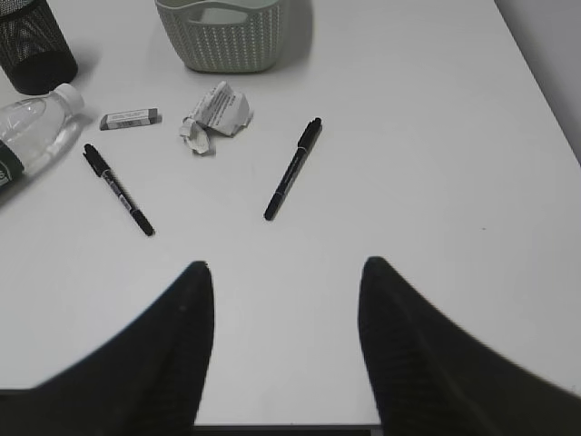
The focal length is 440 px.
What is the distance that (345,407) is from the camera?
311mm

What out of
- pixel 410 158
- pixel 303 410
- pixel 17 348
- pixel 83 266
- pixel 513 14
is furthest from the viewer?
pixel 513 14

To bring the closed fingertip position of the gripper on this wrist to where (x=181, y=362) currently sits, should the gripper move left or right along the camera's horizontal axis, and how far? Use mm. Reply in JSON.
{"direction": "left", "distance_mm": 21}

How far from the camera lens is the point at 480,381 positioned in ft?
0.220

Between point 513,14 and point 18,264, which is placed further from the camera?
point 513,14

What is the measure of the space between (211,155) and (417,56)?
0.935 feet

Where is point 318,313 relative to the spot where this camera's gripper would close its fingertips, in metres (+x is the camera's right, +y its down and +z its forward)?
(0.022, 0.063, 0.231)

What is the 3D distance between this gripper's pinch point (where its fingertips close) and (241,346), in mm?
236

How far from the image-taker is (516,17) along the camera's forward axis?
596mm

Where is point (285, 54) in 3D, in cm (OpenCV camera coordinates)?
(-0.8, -18.6, 56.2)

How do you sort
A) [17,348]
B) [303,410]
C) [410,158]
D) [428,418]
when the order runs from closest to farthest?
[428,418]
[303,410]
[17,348]
[410,158]

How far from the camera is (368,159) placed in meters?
0.450

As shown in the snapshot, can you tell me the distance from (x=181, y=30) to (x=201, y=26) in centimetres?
2.6

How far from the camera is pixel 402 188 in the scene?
426 mm

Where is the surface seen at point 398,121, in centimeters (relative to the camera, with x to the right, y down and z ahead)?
(11.5, -8.7, 48.3)

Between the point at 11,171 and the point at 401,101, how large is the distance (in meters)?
0.403

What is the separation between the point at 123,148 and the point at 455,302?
1.166 ft

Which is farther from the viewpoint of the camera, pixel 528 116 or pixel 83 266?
pixel 528 116

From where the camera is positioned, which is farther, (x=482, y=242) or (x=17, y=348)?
(x=482, y=242)

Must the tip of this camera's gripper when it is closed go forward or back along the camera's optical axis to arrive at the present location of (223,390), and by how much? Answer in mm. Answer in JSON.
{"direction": "forward", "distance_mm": 198}

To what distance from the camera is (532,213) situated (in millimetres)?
405

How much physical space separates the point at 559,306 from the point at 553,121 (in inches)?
8.63

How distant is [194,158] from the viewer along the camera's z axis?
1.506 ft

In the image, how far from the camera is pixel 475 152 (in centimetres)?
45.2

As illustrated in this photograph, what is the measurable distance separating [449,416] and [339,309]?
0.298 m

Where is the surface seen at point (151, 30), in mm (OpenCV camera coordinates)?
(-189, -230, 602)

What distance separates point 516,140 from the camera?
460 mm
